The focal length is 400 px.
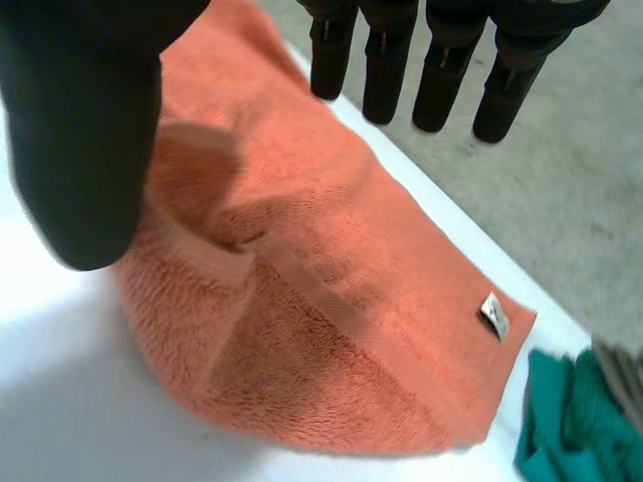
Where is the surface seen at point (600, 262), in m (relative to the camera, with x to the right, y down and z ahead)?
(0.383, 0.034, 0.532)

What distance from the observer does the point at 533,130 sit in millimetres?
545

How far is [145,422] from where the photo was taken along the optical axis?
4.88 inches

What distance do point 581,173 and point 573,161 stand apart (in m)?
0.02

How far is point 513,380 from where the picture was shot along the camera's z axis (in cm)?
29.6

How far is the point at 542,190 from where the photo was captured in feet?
1.81

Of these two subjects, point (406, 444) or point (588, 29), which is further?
point (588, 29)

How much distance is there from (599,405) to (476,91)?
1.516 feet

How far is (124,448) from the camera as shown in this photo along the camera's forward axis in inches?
4.54

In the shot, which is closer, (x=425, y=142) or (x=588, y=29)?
(x=588, y=29)

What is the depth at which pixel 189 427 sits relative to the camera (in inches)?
5.14

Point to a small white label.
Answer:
[492, 316]

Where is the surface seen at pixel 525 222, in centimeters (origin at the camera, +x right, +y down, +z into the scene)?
(30.1, -2.2, 57.0)

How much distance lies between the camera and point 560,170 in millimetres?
537

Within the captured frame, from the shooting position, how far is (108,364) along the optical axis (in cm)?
12.9

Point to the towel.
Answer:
(332, 321)

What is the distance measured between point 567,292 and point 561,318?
0.06 m

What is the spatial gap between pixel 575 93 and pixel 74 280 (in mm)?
600

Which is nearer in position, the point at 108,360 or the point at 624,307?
the point at 108,360
